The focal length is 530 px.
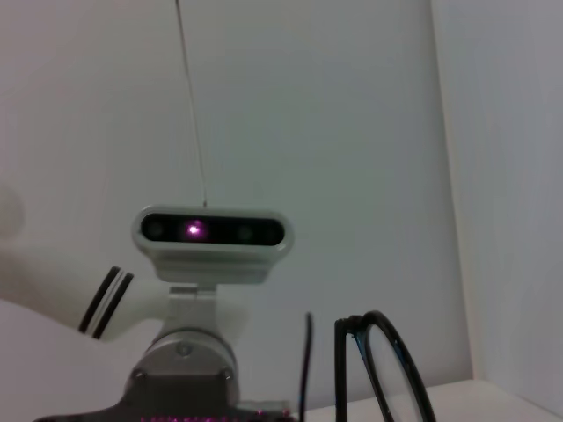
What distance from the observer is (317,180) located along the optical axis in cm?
71.7

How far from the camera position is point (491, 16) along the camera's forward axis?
64.4cm

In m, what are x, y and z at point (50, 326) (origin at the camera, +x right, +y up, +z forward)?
(-0.293, -0.141, 0.664)

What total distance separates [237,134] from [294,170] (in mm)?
88

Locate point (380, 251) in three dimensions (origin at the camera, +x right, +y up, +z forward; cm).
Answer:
(12.9, -5.4, 74.0)

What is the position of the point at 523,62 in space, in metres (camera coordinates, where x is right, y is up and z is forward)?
(0.267, 0.169, 0.608)

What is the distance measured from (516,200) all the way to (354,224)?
0.20 meters

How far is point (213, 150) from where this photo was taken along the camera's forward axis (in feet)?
2.26

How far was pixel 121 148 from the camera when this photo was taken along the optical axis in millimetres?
668

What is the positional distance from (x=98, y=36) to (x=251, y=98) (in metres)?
0.20

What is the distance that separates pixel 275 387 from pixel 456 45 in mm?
518

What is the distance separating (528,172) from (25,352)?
0.64 m

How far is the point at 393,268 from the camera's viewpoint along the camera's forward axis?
0.74 metres

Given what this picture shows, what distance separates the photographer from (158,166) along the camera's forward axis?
678 millimetres

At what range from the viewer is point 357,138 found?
724 mm

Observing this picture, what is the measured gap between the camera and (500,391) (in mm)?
720

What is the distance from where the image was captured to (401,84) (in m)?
0.73

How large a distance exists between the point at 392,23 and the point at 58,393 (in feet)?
2.12
